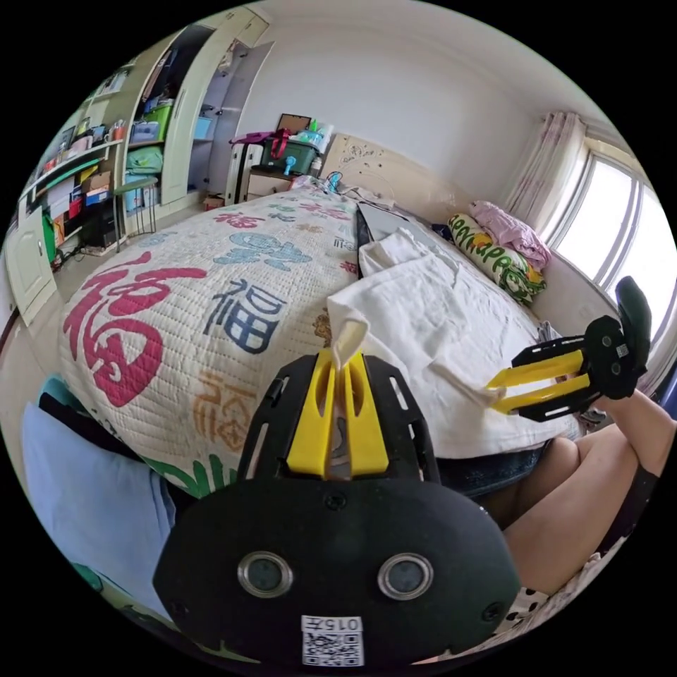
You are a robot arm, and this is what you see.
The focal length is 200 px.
Prompt: Estimate depth: the point at column 417, row 249.
(A) 0.647 m
(B) 0.915 m
Response: (A) 0.647 m

Prompt: Estimate depth: the point at column 431, row 408.
(A) 0.206 m
(B) 0.101 m
Response: (A) 0.206 m

Prompt: Estimate depth: the point at column 318, row 343.
(A) 0.373 m
(B) 0.227 m
Response: (B) 0.227 m

Prompt: Estimate depth: the point at column 185, row 334.
(A) 0.168 m
(B) 0.030 m
(C) 0.095 m
(D) 0.053 m
Response: (A) 0.168 m

Prompt: Estimate depth: the point at column 490, row 230.
(A) 1.300 m
(B) 2.853 m
Response: (A) 1.300 m

